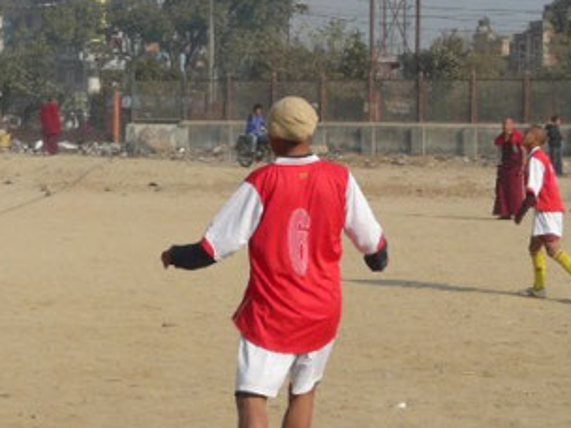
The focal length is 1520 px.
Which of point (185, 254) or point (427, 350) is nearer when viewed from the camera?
point (185, 254)

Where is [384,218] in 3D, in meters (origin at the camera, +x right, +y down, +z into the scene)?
(1.56, 0.07, 24.16)

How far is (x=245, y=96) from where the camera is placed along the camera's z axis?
4401 centimetres

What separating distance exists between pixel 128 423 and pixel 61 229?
13.4 metres

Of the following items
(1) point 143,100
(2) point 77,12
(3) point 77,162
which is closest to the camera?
(3) point 77,162

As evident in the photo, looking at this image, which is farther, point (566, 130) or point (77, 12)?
point (77, 12)

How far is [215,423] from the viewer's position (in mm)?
8076

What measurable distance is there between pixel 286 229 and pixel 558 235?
7.93m

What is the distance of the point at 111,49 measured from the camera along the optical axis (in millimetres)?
75490

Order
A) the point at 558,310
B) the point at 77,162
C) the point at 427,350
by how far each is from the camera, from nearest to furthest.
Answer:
the point at 427,350
the point at 558,310
the point at 77,162

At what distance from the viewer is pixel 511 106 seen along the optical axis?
139 feet

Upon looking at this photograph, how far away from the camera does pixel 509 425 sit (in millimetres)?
8156

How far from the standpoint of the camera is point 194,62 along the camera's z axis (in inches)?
3012

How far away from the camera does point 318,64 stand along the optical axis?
180 feet

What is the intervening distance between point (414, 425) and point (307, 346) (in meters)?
2.27

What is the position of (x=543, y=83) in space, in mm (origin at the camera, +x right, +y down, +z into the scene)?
(7080, -3583, 41949)

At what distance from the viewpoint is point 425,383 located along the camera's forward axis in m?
9.43

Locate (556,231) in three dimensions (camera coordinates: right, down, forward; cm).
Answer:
(238, 16, 1347)

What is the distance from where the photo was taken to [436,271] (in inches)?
641

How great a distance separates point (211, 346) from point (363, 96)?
109ft

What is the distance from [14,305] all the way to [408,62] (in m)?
38.1

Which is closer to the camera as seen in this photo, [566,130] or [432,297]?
[432,297]

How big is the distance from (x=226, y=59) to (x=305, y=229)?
69796 mm
